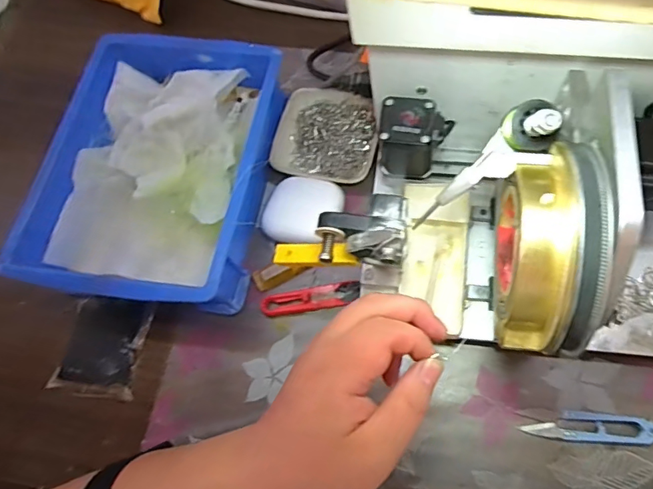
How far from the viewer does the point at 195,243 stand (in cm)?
47.2

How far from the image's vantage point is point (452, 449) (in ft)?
1.256

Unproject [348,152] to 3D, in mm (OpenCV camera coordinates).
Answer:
(23, -90, 474)

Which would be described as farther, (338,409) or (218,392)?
(218,392)

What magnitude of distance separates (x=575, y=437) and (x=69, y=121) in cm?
49.8

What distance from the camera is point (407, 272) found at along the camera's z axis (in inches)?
16.31

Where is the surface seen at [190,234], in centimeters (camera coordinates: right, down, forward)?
(-12.1, -1.0, 47.0)

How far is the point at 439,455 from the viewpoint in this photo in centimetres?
38.3

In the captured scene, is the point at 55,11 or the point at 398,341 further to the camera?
the point at 55,11

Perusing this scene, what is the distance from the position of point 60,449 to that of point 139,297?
6.24 inches

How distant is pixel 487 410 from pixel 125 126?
40.1 cm

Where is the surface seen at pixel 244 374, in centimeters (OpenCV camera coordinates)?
(-6.6, 10.8, 43.0)

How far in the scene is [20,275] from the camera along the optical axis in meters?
0.424

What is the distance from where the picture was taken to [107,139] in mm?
506

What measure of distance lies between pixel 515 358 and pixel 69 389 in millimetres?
377

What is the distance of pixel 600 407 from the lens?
37.1 centimetres

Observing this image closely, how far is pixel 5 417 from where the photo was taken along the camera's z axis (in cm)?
47.2

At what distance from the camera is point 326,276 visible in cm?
45.4

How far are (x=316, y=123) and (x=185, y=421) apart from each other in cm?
29.2

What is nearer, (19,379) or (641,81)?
(641,81)

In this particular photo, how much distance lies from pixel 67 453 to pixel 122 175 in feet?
0.789

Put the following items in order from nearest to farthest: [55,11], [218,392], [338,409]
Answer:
[338,409]
[218,392]
[55,11]

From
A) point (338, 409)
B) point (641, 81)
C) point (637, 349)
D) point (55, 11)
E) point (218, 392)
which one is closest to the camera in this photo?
point (338, 409)
